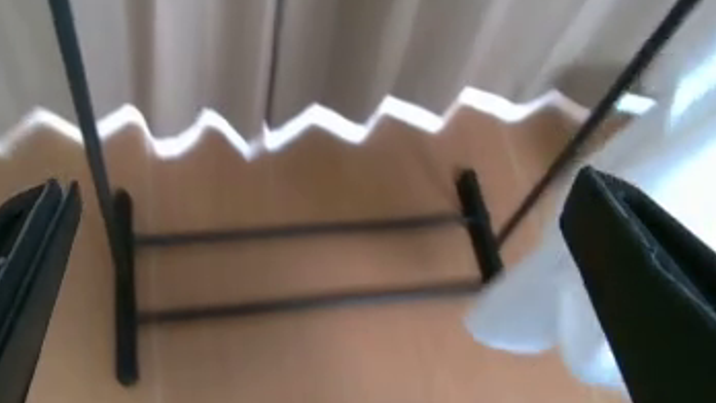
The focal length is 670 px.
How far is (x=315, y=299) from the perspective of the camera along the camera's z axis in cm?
132.9

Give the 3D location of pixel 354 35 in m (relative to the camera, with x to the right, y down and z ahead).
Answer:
(-0.010, -0.327, 1.350)

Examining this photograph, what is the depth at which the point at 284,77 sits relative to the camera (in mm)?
1363

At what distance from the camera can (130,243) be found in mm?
1294

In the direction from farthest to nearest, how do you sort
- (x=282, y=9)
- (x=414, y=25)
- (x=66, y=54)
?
(x=414, y=25), (x=282, y=9), (x=66, y=54)

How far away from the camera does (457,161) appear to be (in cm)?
157.7

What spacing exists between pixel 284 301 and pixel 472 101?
693 millimetres

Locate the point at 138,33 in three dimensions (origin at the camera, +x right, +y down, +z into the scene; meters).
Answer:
(-0.398, -0.305, 1.188)

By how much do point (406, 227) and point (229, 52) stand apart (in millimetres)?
519

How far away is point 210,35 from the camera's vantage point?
126.8 centimetres

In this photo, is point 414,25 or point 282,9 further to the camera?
point 414,25

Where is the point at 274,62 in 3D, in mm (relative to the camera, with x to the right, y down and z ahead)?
(-164, -269, 1303)

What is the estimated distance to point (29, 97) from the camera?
4.266 ft

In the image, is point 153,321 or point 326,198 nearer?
point 153,321

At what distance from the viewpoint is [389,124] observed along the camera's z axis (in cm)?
159.6

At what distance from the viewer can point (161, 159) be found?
142.7 cm

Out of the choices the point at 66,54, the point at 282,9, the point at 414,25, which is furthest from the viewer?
the point at 414,25

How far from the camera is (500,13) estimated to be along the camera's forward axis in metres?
1.397

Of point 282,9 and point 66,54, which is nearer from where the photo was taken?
point 66,54

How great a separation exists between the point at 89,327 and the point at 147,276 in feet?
0.488

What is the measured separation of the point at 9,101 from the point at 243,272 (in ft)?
1.946

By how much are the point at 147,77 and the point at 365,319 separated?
640mm

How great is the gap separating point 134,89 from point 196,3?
0.835 feet
